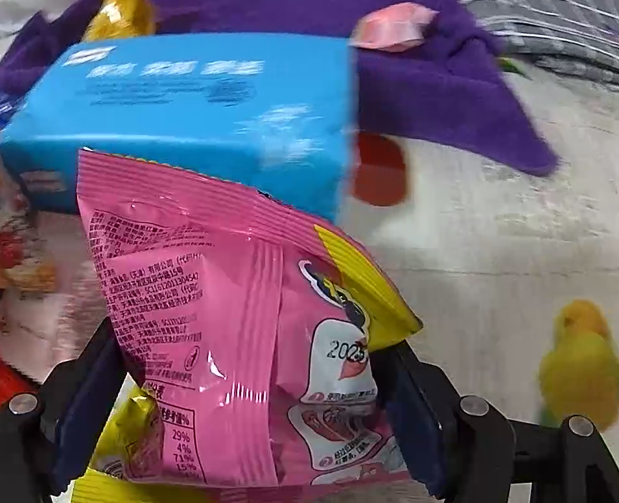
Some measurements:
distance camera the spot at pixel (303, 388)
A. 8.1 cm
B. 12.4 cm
A
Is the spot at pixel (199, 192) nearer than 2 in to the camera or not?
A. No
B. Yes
A
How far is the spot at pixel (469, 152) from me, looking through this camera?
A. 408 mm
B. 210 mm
B
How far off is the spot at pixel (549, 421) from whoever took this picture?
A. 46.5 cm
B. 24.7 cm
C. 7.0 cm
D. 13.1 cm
D
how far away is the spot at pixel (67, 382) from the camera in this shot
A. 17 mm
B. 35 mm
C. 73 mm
C
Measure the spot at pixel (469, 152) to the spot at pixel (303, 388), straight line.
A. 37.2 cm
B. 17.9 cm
B
